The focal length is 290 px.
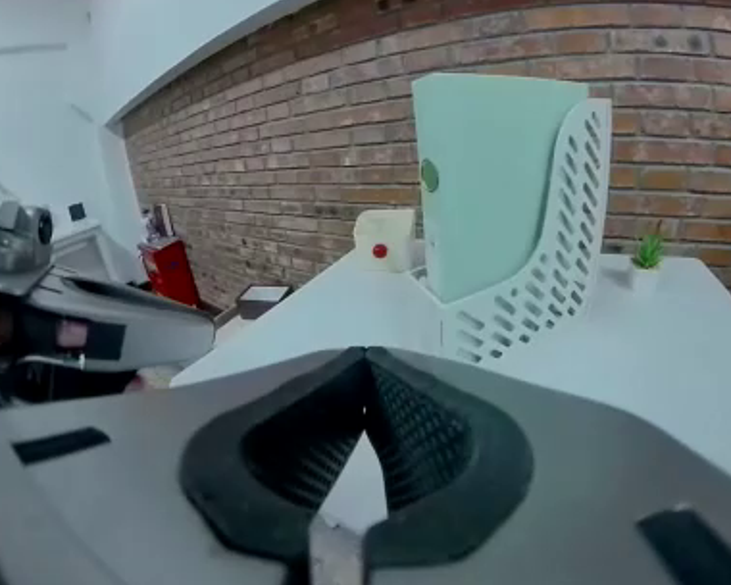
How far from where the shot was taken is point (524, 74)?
0.456 metres

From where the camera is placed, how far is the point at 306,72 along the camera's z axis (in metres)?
0.698

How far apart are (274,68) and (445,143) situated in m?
0.893

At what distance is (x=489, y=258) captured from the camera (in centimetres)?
27.6

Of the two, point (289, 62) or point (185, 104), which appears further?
point (185, 104)

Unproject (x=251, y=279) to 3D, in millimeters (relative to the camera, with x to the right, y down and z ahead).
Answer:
(-564, -46, 1402)

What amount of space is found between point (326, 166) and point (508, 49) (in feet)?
2.005

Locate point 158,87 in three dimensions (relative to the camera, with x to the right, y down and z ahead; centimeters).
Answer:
(-107.2, -95.6, 103.4)

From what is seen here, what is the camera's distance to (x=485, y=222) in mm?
253

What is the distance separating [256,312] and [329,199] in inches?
21.76

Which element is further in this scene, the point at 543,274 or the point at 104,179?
the point at 104,179

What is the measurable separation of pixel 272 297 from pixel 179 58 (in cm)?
101.8

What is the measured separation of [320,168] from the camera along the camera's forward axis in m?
0.856

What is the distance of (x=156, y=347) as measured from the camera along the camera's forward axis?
0.424ft

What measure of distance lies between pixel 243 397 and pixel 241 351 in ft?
1.371

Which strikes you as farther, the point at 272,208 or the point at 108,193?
the point at 108,193

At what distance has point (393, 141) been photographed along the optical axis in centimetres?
69.1

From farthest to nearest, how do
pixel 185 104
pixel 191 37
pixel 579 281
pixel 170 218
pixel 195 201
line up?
1. pixel 170 218
2. pixel 195 201
3. pixel 185 104
4. pixel 191 37
5. pixel 579 281

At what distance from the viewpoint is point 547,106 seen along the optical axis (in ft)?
0.695

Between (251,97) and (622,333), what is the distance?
3.977 ft

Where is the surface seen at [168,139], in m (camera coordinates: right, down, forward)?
(-1.123, -0.786, 1.284)

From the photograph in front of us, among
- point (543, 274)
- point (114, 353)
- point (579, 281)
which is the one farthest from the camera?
point (579, 281)

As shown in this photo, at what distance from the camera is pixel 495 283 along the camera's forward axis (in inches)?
11.44
